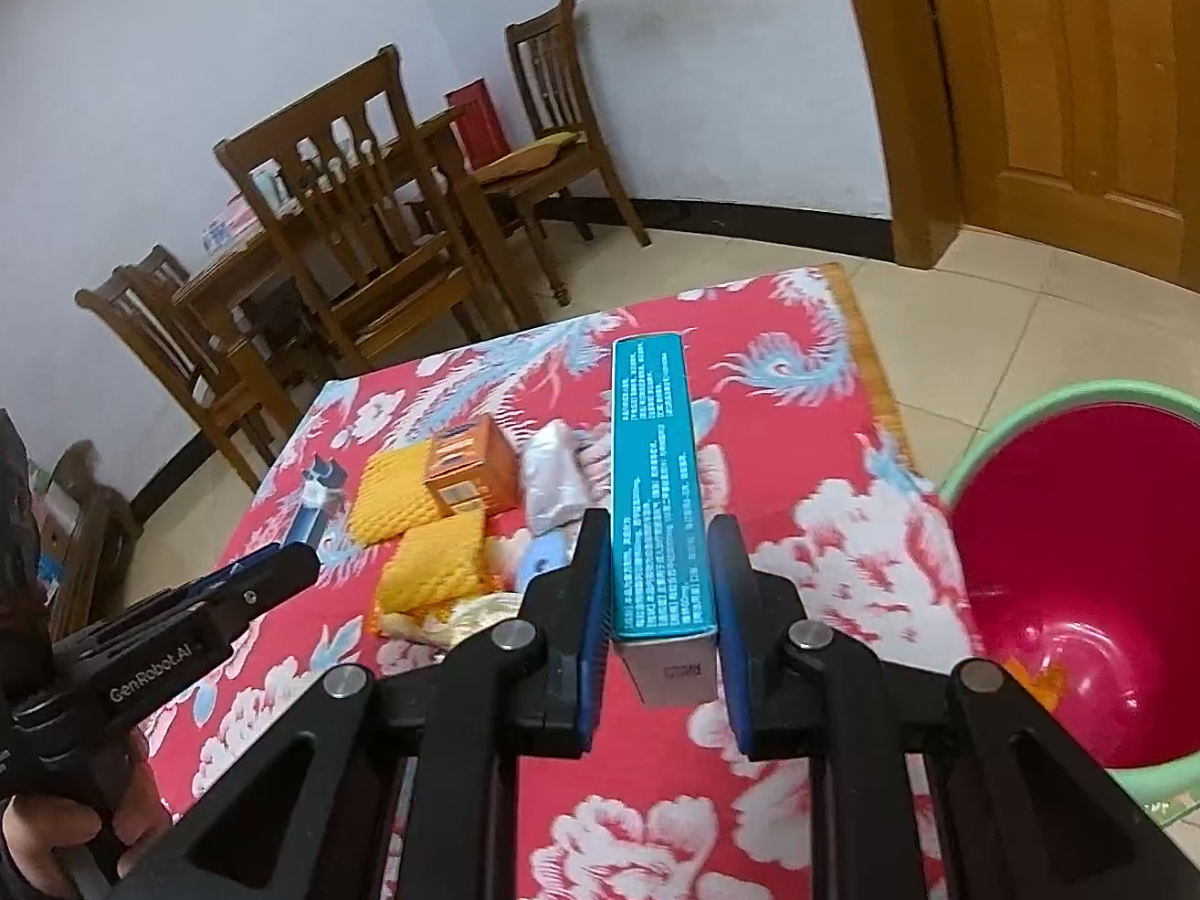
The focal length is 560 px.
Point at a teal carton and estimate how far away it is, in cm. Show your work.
Pixel: (657, 492)
Edges: (611, 524), (705, 518)
Size in the image = sqrt((705 - 611)**2 + (524 - 518)**2) = 94 px
Real size ~ 1.9 cm
Depth = focal length * real size / size in the image = 560 * 1.9 / 94 = 11.3 cm
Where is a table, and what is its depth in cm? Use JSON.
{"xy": [667, 831], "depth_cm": 16.6}
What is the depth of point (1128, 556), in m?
0.301
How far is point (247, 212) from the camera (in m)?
1.425
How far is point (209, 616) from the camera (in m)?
0.119
